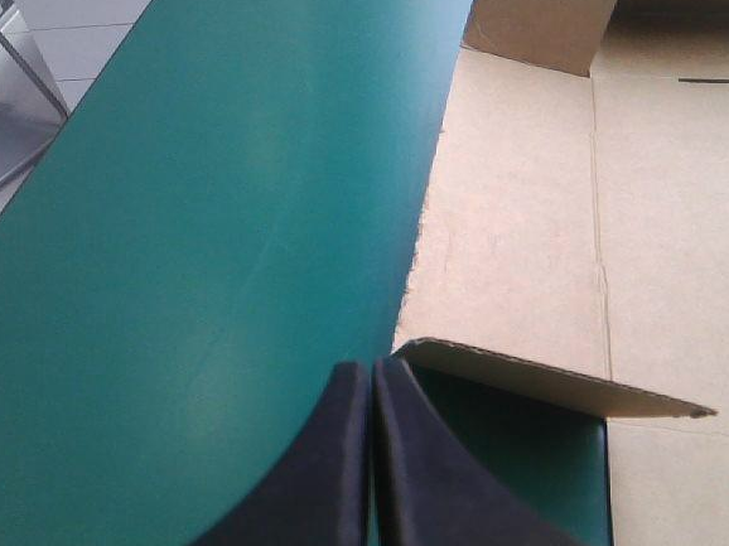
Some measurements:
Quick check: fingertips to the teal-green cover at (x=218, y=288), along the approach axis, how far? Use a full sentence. To be level with the teal-green cover at (x=218, y=288), the gripper must still advance 9 in.
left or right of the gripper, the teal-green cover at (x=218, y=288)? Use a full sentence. To line up with the teal-green cover at (x=218, y=288), the gripper must shift left.
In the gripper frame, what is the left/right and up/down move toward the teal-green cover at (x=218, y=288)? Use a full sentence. Aligning the claw with the teal-green cover at (x=218, y=288) in gripper coordinates takes 3 in left and 3 in down.
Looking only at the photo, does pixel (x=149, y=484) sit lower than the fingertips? Yes.
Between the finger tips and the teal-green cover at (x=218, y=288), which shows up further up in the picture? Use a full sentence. The teal-green cover at (x=218, y=288) is further up in the picture.
